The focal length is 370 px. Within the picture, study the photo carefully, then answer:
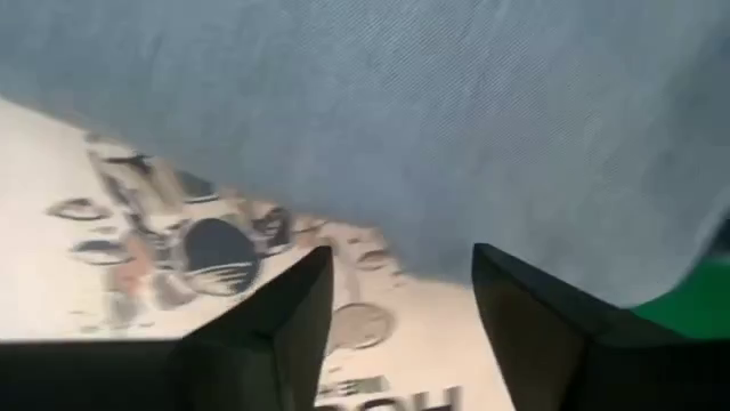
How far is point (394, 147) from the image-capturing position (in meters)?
0.140

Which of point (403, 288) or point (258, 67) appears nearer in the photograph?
point (258, 67)

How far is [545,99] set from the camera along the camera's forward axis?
13.2 centimetres

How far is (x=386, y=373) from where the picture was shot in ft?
0.627

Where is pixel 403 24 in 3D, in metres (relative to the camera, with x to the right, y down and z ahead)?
(0.014, -0.059, 0.122)

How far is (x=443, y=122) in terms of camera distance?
136mm

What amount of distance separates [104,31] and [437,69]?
0.360 feet

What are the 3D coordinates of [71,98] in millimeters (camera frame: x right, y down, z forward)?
(-99, -36, 125)

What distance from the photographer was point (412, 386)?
7.70 inches

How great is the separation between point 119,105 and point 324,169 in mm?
74

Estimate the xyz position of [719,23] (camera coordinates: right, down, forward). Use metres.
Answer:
(0.115, -0.058, 0.119)

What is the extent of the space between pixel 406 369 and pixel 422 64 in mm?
148

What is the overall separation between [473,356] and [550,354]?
0.446ft

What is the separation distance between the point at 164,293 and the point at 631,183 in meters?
0.203

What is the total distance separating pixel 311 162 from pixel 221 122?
0.035 m

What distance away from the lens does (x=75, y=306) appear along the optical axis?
0.530 feet

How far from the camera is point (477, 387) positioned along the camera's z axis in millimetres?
200

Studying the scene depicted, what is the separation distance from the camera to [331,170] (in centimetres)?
14.2

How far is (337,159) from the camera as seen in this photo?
0.141m
